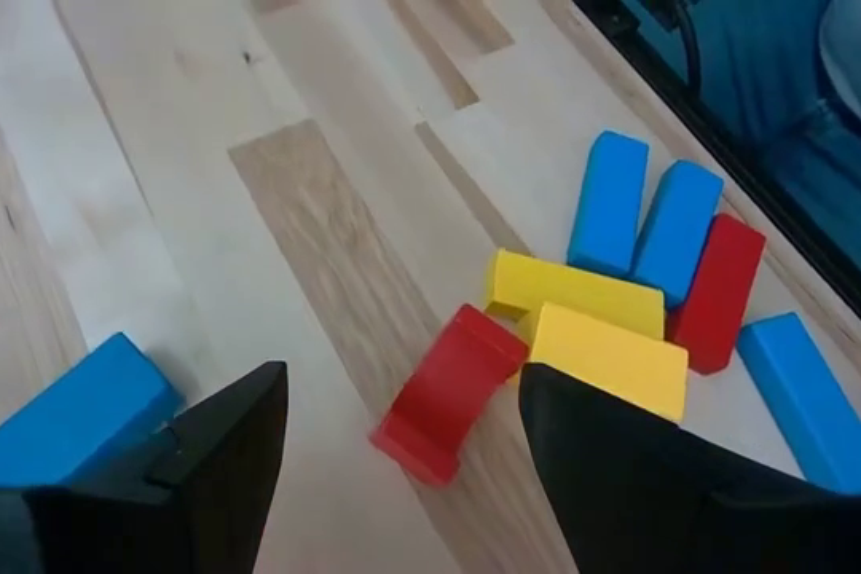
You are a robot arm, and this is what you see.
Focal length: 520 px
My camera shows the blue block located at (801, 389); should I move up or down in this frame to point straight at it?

Move down in the image.

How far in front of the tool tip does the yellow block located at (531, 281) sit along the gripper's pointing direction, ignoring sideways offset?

Still 11.1 centimetres.

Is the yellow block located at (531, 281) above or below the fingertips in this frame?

The yellow block located at (531, 281) appears above the fingertips in the frame.

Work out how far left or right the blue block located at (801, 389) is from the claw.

Estimate: 17.4 centimetres right.

